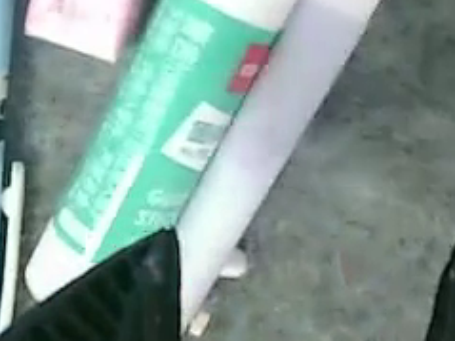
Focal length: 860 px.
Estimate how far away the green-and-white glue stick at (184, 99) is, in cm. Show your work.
Actual size ≈ 2.0 cm
Edges: (127, 69), (228, 122)
Apparent size = sqrt((228 - 127)^2 + (122 - 69)^2) = 114 px
Distance from the camera = focal length * actual size / apparent size = 860 * 2.0 / 114 = 15.1 cm
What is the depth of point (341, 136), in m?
0.170
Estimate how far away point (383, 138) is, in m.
0.170
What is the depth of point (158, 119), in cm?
15.0
